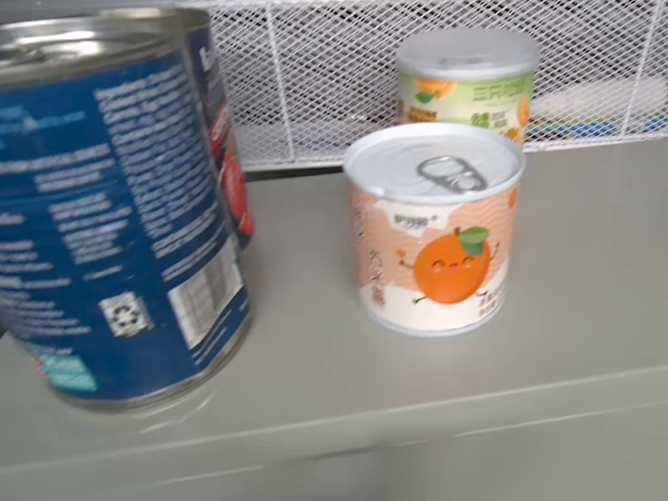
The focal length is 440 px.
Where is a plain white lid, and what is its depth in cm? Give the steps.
Pixel: (463, 55)
Opposite edges: (397, 54), (540, 54)
Span in pixels = 540 - 397 = 143 px
True span: about 7.2 cm
Depth = focal length * true span / span in pixels = 440 * 7.2 / 143 = 22.2 cm
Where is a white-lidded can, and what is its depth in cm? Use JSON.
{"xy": [433, 178], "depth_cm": 17.3}
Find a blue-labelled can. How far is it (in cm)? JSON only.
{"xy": [40, 123], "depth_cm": 11.0}
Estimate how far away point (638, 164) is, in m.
0.319
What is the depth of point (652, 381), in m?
0.179
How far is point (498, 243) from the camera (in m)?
0.177
